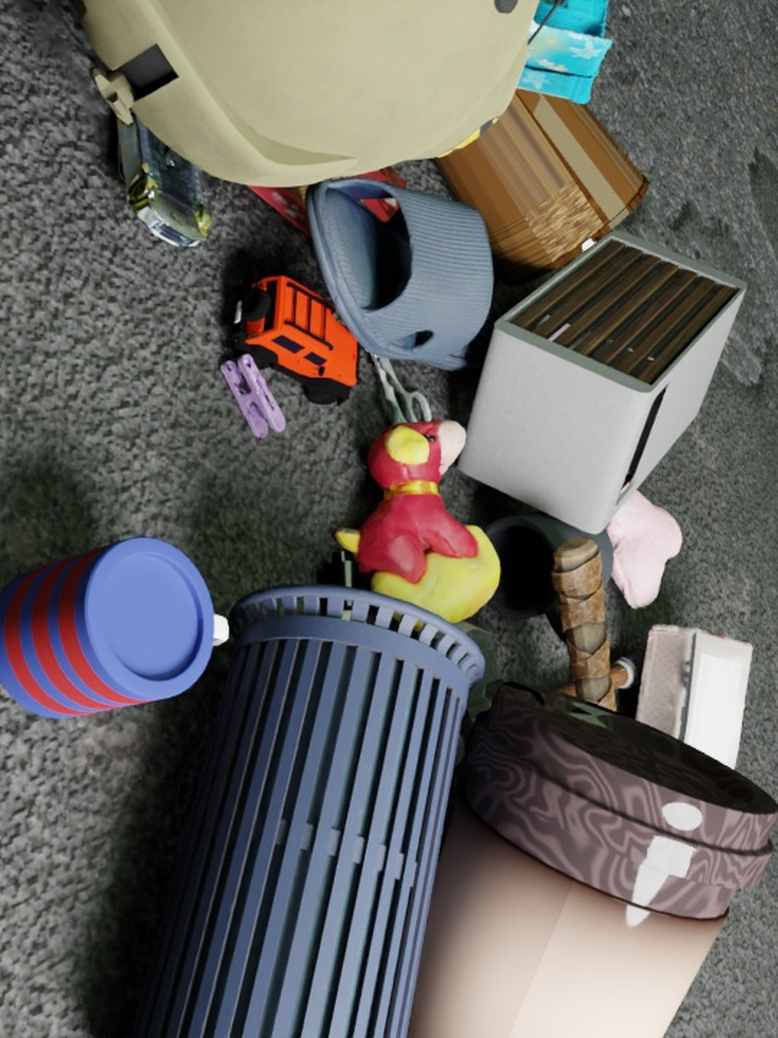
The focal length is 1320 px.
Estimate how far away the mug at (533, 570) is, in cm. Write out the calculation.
Edges: (490, 541), (610, 542)
True size ≈ 8.4 cm
Size in pixels = √((610 − 490)² + (542 − 541)²) = 120 px
Distance from the camera = focal length × true size ÷ size in pixels = 1320 × 8.4 ÷ 120 = 92.4 cm
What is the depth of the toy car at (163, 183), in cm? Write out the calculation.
Edges: (140, 123), (165, 242)
True size ≈ 6.9 cm
Size in pixels = √((165 − 140)² + (242 − 123)²) = 122 px
Distance from the camera = focal length × true size ÷ size in pixels = 1320 × 6.9 ÷ 122 = 74.7 cm
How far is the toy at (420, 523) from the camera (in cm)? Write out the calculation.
Edges: (449, 420), (449, 621)
True size ≈ 12.8 cm
Size in pixels = 621 − 420 = 201 px
Distance from the camera = focal length × true size ÷ size in pixels = 1320 × 12.8 ÷ 201 = 84.1 cm
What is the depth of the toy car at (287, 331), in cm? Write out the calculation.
Edges: (236, 301), (358, 378)
True size ≈ 8.7 cm
Size in pixels = √((358 − 236)² + (378 − 301)²) = 144 px
Distance from the camera = focal length × true size ÷ size in pixels = 1320 × 8.7 ÷ 144 = 79.7 cm
